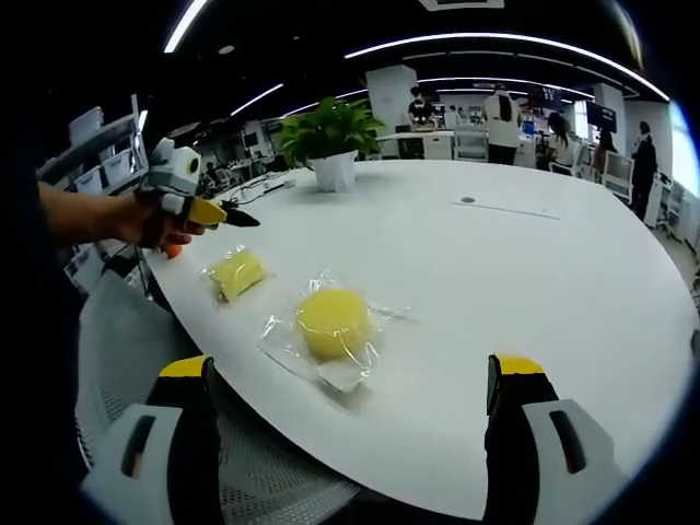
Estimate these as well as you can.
Prompt: For this image, is the point at x=178, y=159 less than 50cm away from the camera? (yes/no)
Response: Yes.

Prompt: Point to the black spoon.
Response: I don't see a black spoon.

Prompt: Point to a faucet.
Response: I don't see the faucet anywhere in the frame.

Prompt: Say which is more distant from the camera: the point at x=253, y=172 or the point at x=531, y=160.
Response: The point at x=253, y=172 is further.

Prompt: Range to the white pot at x=335, y=174?
Response: The camera is 74.1cm from the white pot at x=335, y=174.

